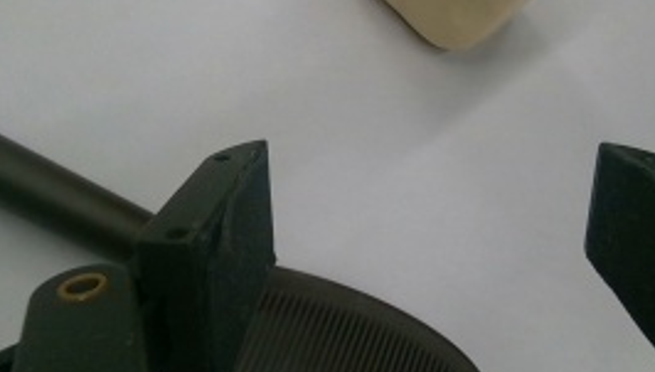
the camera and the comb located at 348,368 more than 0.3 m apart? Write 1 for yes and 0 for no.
0
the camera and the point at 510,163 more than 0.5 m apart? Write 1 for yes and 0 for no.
0
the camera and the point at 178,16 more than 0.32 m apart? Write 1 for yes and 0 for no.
0
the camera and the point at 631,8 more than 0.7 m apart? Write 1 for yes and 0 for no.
0
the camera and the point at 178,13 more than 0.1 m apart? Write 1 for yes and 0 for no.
1
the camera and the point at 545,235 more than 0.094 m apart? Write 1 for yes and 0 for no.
1
